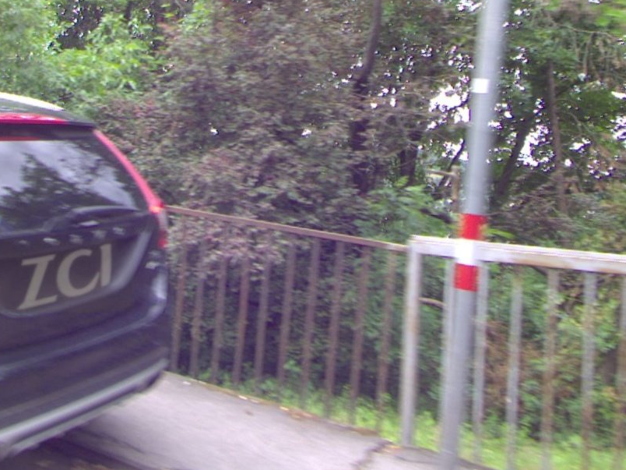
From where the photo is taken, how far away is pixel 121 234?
2.89 meters

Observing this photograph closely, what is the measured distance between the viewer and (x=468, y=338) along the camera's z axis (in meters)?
7.66

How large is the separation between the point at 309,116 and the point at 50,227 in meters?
6.26

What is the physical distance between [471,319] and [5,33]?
19.9 feet

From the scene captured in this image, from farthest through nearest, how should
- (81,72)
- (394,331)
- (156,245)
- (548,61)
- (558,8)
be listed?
(548,61) > (81,72) > (394,331) > (558,8) > (156,245)

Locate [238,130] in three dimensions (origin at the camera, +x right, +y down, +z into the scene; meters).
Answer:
(-0.72, -0.97, 7.31)

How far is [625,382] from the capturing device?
23.2ft

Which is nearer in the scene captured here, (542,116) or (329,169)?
(329,169)

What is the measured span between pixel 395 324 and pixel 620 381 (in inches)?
76.7

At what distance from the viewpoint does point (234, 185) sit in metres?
6.46

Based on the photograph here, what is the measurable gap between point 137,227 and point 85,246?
0.92ft

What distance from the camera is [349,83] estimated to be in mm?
9975

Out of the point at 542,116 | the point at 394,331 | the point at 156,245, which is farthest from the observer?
the point at 542,116

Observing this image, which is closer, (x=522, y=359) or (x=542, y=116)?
(x=522, y=359)

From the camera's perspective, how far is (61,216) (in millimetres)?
2523

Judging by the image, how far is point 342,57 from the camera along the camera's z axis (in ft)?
30.5

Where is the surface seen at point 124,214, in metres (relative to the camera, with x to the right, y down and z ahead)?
(-0.73, -0.07, 2.92)

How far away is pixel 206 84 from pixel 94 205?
4.73m

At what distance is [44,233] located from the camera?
248 cm

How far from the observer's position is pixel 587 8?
509cm

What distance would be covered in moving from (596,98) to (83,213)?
20599 mm

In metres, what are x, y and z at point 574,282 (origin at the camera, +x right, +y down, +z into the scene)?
(3.04, 0.52, 9.74)

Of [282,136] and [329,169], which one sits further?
[282,136]
